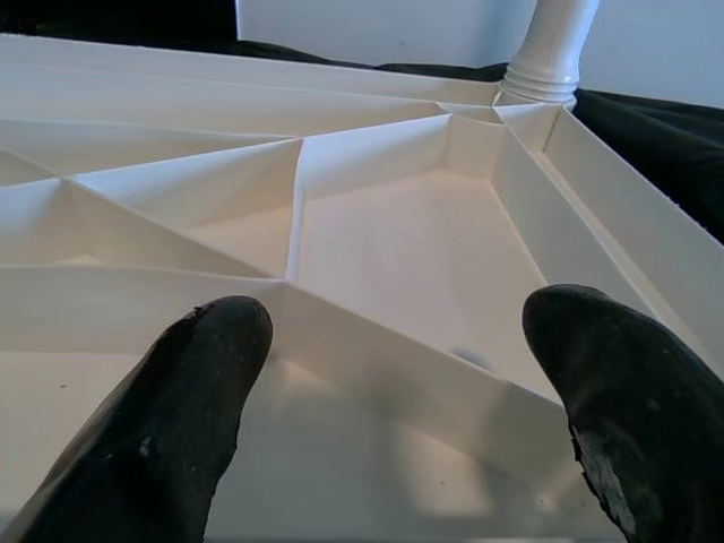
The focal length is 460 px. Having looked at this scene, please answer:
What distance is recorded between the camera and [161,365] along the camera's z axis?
2.66 inches

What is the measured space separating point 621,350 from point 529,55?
0.31 meters

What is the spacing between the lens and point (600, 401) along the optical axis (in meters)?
0.07

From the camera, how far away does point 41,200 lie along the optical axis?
0.16m

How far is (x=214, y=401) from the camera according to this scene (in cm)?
7.3

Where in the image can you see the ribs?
[295,204]

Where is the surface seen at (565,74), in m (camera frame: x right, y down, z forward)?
(0.143, -0.134, 0.321)

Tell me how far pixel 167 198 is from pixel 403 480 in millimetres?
134

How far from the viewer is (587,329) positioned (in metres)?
0.08

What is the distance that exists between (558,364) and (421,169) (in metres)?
0.20

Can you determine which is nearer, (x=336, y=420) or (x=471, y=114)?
(x=336, y=420)

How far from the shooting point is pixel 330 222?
0.22m

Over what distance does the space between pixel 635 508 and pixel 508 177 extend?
0.22 metres

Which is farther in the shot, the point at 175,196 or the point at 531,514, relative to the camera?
the point at 175,196

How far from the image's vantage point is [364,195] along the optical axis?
24.4cm

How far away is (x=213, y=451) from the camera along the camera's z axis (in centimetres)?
7.4

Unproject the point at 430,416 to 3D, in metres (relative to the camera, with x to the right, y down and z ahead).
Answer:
(0.021, 0.045, 0.136)

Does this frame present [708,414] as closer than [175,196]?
Yes
